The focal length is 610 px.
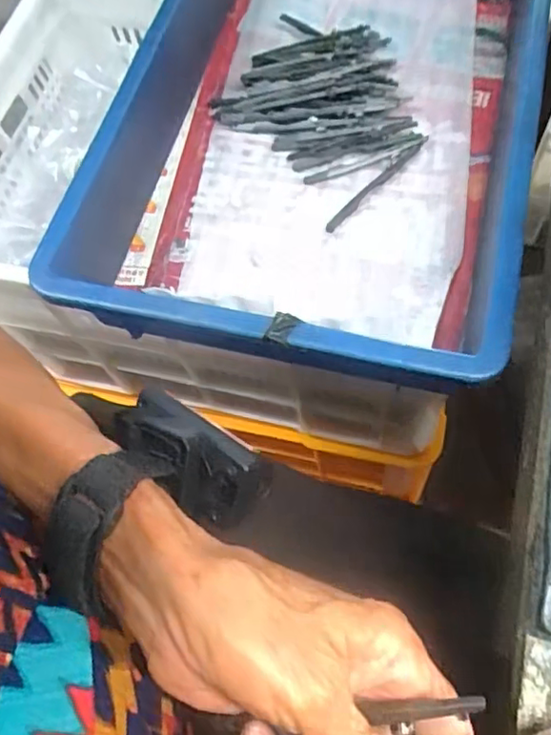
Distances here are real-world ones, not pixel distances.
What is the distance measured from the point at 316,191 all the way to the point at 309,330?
16.7 cm

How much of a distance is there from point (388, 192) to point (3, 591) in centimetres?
35.6

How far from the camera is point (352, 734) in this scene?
0.610ft

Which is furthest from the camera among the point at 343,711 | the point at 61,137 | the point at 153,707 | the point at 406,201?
the point at 61,137

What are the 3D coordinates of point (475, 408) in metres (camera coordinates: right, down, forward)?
(0.217, 0.043, 0.652)

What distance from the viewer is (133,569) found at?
0.21 m

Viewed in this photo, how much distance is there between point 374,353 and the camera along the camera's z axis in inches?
12.98

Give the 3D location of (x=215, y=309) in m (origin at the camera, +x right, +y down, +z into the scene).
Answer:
(-0.034, -0.034, 0.351)

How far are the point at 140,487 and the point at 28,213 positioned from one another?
441mm

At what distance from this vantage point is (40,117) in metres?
0.60

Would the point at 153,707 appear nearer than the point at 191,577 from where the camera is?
No

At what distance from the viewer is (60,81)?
614 mm

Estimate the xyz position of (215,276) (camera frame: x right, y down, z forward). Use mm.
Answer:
(-44, -68, 446)

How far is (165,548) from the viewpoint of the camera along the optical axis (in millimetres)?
205

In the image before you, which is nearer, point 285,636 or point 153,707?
point 285,636

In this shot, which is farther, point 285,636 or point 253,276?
point 253,276

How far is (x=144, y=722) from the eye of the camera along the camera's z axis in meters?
0.30

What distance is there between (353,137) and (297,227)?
0.294 feet

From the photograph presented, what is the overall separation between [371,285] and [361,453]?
273 mm

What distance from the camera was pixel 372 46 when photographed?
1.596 ft

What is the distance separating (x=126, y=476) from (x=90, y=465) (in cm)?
1.5

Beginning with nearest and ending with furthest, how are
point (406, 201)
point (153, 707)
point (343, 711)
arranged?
point (343, 711) < point (153, 707) < point (406, 201)

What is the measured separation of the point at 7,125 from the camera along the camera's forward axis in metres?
0.60
